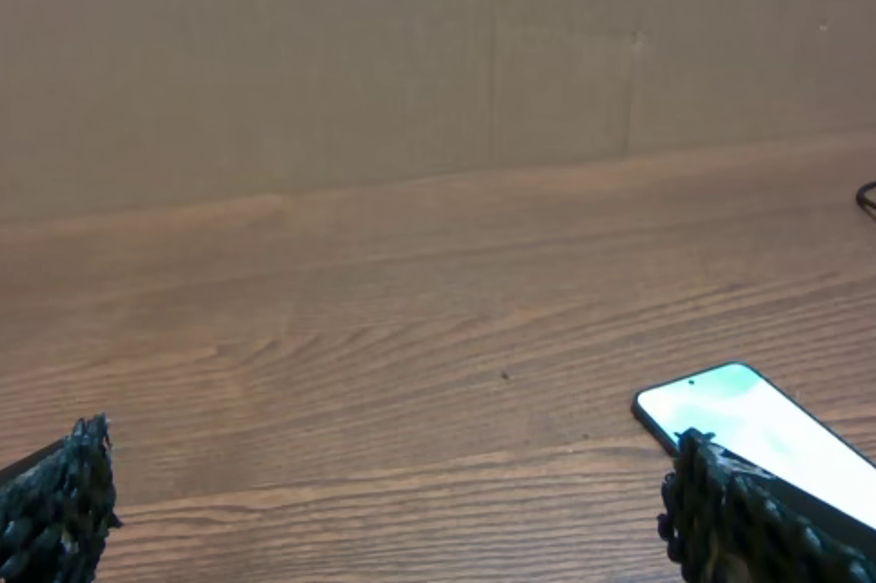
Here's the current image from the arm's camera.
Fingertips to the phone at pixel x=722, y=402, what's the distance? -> 0.277 metres.
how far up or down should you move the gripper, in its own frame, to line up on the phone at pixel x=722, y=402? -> Down 0.132 metres.
